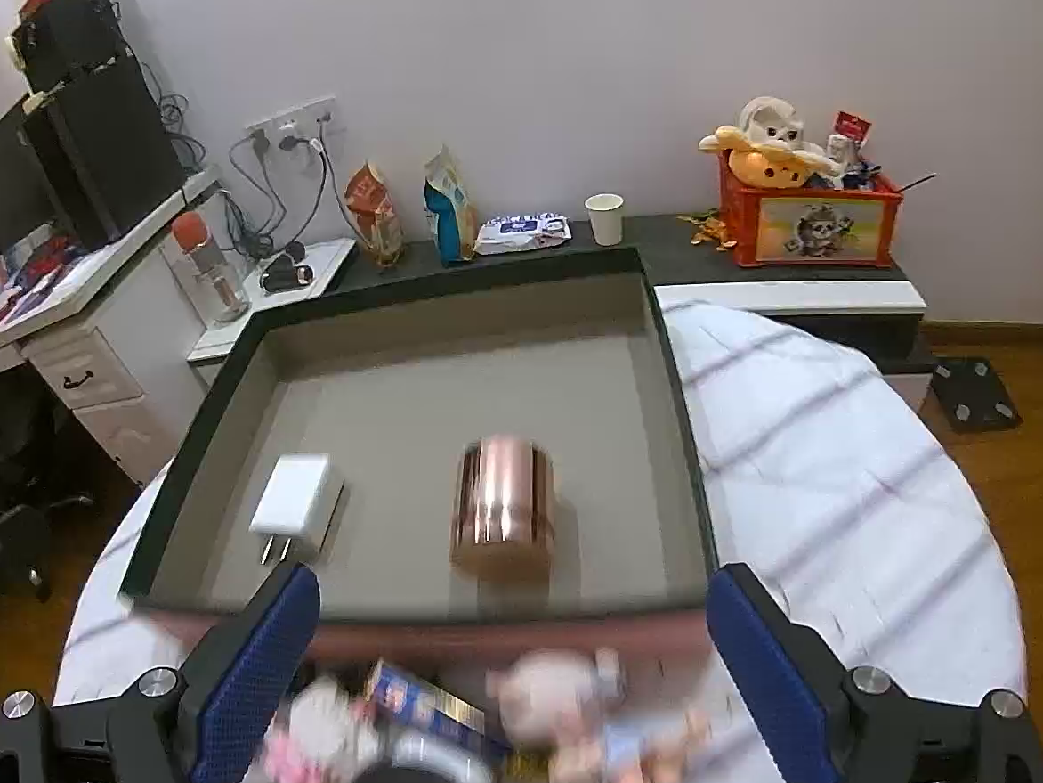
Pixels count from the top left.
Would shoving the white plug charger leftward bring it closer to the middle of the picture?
no

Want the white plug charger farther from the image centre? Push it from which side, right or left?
right

